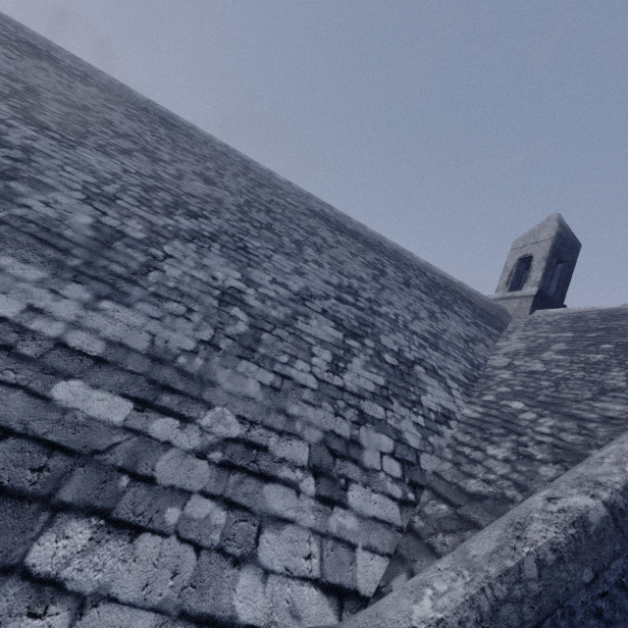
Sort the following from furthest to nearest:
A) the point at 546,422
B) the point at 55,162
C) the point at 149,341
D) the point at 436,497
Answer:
the point at 55,162, the point at 546,422, the point at 436,497, the point at 149,341

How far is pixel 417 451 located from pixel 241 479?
2.16 metres

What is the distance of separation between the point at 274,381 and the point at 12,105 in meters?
5.88

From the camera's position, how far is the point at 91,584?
5.64 feet

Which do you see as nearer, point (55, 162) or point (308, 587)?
point (308, 587)

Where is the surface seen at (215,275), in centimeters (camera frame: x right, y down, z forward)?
(-130, -51, 415)

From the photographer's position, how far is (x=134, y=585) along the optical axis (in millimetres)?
1797

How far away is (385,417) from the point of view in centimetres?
382

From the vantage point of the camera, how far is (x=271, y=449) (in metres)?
2.80

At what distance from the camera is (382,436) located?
3.58m

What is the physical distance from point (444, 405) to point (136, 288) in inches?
170

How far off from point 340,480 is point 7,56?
964 centimetres

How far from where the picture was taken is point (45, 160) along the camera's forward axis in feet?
13.5

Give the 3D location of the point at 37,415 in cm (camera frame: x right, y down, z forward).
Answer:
(-189, 69, 214)

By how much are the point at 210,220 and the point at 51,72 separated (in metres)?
5.55

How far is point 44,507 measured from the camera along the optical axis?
1.85 metres

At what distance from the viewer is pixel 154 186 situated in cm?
502

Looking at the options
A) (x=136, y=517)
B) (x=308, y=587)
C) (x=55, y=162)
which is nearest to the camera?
(x=136, y=517)

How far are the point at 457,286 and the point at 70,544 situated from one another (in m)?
9.95

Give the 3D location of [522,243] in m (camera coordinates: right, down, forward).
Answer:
(7.48, -2.52, 11.27)

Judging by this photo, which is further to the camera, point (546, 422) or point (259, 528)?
point (546, 422)

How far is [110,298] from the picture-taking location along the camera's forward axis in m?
3.09
